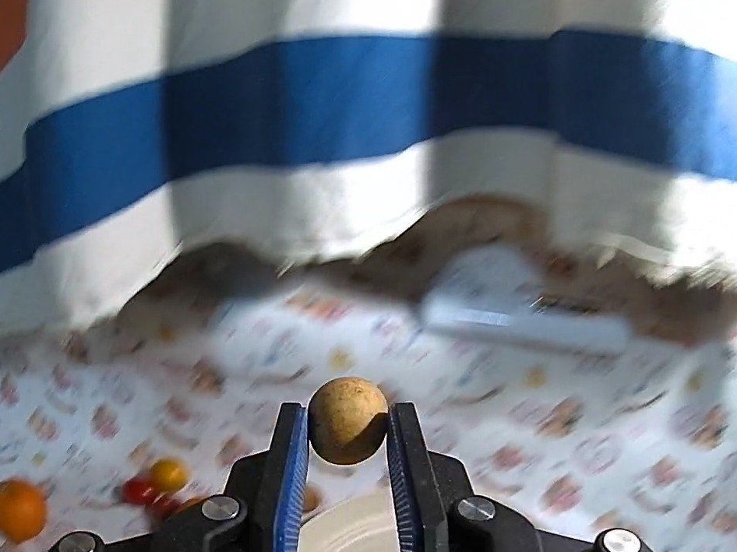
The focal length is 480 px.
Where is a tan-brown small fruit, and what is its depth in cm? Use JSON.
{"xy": [348, 409], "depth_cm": 11.9}
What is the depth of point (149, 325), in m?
0.341
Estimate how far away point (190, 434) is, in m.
0.375
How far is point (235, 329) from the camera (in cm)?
32.7
